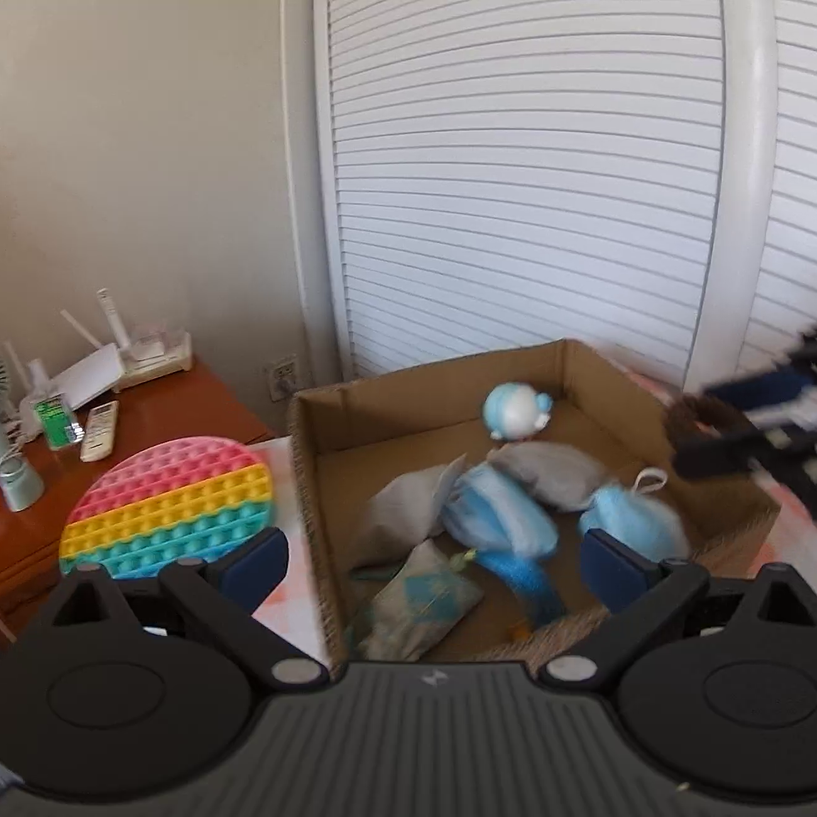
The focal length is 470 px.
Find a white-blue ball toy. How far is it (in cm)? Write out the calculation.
Location: (518, 411)
Edges: (482, 411), (551, 411)
Apparent size = 551 - 482 = 69 px
Physical size ~ 5.5 cm
Distance = focal length * physical size / apparent size = 470 * 5.5 / 69 = 37.5 cm
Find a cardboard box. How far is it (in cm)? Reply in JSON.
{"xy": [572, 371], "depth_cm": 41.8}
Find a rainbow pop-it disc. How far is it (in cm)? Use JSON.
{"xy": [168, 508], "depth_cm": 32.5}
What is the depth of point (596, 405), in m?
0.393
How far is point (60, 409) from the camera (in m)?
0.474
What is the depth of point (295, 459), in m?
0.280
